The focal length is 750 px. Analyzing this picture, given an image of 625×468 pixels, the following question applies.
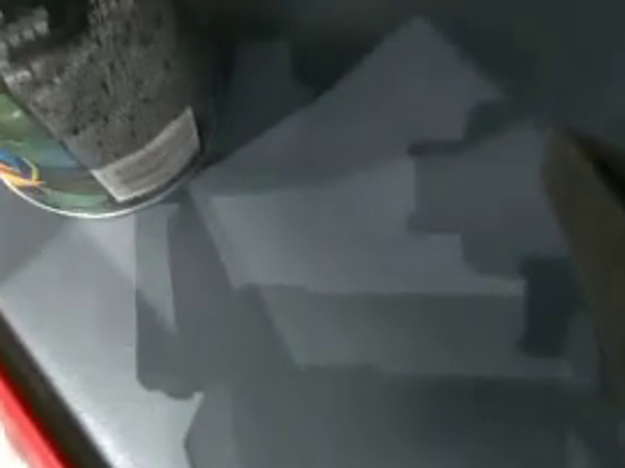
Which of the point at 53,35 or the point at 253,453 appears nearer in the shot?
the point at 53,35

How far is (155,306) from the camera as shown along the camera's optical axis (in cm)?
20.2

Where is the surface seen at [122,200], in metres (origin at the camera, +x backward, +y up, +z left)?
(-0.193, 0.009, 0.050)

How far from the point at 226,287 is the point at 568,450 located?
94 mm

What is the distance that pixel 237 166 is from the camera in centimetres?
21.1

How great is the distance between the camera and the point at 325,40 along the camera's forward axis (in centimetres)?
22.0

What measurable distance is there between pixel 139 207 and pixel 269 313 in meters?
0.05

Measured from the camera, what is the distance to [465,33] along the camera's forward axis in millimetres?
223

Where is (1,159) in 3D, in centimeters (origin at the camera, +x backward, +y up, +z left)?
(-15.4, 1.6, 6.7)

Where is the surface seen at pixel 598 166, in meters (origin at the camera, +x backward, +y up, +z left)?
(-0.113, 0.010, -0.040)

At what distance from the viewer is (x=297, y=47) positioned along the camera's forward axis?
219mm

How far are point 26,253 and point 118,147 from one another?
65 mm

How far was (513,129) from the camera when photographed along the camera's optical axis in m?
0.22

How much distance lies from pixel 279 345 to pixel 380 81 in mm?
80

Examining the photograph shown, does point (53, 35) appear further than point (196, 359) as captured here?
No

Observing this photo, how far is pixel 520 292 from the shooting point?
0.21m

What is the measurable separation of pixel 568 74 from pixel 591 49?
11 millimetres

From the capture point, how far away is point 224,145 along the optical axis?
212mm

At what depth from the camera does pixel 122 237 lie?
20.5cm

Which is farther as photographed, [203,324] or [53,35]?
[203,324]
